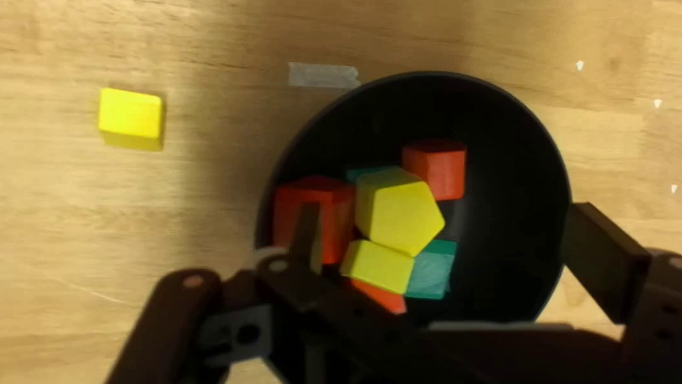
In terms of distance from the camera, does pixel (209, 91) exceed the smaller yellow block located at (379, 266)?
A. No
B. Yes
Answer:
B. Yes
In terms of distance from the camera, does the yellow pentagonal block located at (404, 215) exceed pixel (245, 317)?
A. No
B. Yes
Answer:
B. Yes
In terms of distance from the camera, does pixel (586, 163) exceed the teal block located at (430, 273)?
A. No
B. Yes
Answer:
B. Yes
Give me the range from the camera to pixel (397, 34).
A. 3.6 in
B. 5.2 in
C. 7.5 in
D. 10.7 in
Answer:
D. 10.7 in
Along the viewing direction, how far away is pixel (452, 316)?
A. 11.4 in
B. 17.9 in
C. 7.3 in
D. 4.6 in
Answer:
A. 11.4 in
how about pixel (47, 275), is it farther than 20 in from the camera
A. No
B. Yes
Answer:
A. No
